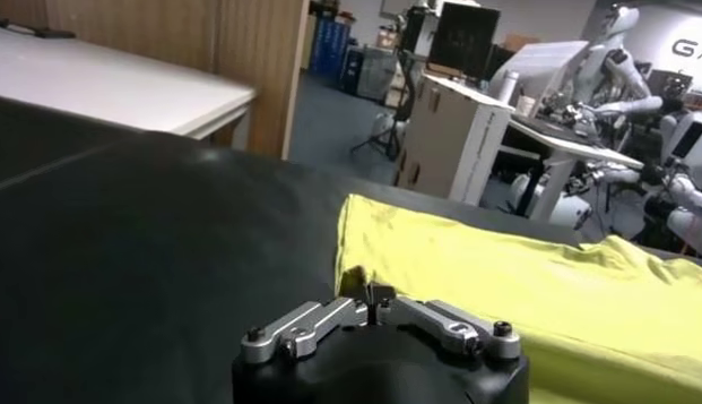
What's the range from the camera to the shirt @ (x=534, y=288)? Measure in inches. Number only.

14.9

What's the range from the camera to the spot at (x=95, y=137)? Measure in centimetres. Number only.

48.0

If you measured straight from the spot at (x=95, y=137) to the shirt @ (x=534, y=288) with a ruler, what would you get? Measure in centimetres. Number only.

55.7

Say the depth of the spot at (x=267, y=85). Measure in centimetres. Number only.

105.7

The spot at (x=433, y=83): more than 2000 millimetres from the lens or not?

No

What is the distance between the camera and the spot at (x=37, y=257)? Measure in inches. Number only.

10.6

